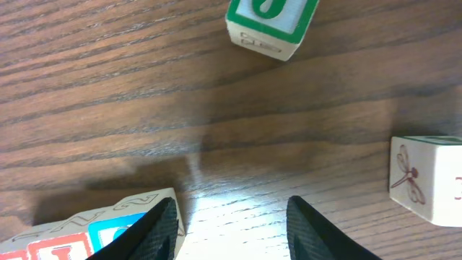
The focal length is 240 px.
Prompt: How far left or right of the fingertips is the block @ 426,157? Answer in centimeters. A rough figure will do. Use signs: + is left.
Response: -8

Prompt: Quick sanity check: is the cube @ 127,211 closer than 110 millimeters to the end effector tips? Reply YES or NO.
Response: YES

